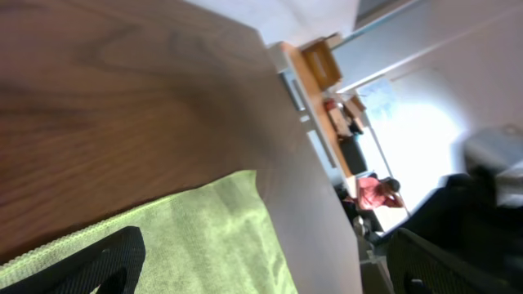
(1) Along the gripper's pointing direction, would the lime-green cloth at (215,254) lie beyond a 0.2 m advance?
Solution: No.
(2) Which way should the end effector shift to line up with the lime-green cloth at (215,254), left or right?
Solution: Left.
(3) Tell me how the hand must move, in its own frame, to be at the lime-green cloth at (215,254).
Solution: 0.048 m to the left; 0.145 m down; 0.123 m forward.
